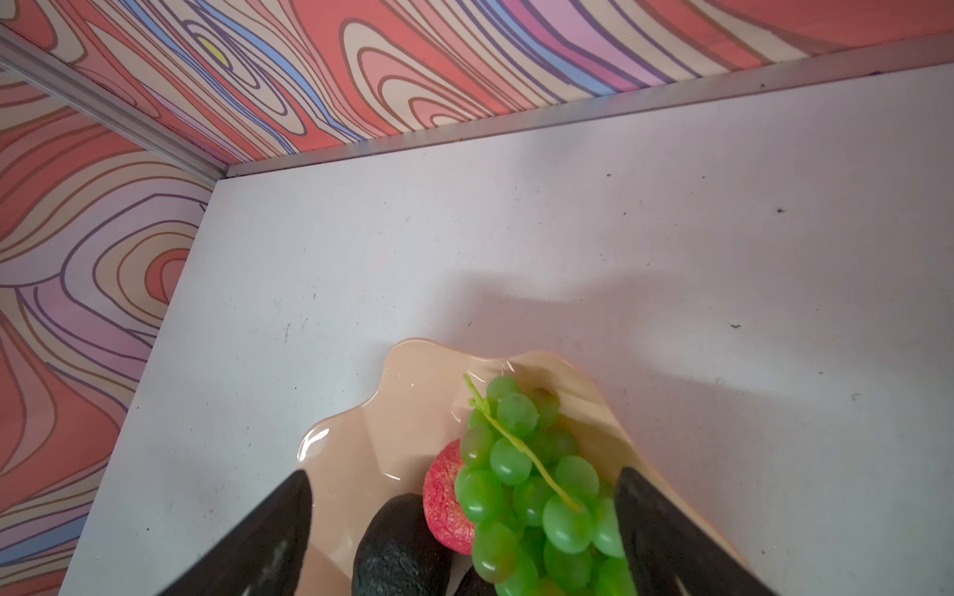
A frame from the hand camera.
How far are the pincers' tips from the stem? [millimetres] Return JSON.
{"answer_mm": 68}
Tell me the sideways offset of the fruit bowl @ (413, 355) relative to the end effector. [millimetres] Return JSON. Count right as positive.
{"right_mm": -29}
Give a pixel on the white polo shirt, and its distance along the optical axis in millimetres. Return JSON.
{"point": null, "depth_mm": null}
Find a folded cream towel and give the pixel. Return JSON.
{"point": null}
